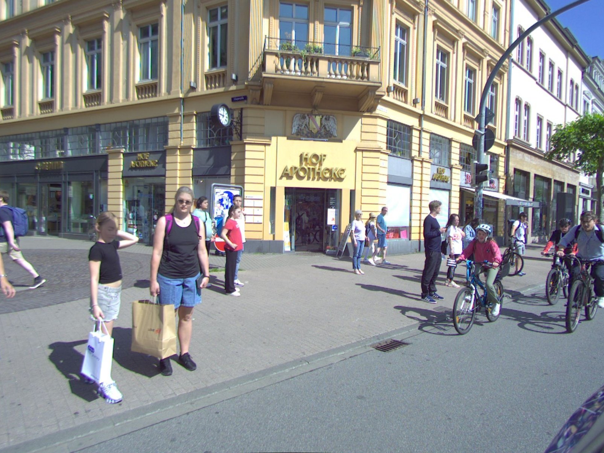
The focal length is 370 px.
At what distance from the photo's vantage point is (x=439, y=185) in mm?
16984

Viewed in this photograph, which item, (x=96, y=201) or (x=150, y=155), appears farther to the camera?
(x=96, y=201)

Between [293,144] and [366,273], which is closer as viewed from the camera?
[366,273]

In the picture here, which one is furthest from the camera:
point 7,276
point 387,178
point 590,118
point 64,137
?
point 590,118

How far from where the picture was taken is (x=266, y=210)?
1312cm

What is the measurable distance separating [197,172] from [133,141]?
3891 mm

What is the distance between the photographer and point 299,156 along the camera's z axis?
521 inches

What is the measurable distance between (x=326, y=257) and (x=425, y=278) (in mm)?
5780

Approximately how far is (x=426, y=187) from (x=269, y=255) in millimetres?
7765

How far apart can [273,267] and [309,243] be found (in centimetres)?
675

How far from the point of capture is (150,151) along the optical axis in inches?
590

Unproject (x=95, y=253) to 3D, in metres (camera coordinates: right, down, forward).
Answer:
(-1.70, 0.21, 3.03)

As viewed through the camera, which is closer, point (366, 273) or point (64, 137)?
point (366, 273)

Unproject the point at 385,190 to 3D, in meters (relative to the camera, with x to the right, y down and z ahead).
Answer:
(3.14, -1.32, 14.25)

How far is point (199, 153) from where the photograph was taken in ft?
46.1

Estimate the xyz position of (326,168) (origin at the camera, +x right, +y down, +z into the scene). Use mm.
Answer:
(864, -1980, 13369)

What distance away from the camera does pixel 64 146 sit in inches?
686

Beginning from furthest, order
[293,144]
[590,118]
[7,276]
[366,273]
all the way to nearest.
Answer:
1. [590,118]
2. [293,144]
3. [366,273]
4. [7,276]

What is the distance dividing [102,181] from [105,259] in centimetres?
1556

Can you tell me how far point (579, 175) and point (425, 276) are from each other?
33611 mm

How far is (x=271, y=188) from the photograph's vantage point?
1404 centimetres

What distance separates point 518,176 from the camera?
25319mm

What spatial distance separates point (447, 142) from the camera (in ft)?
58.9
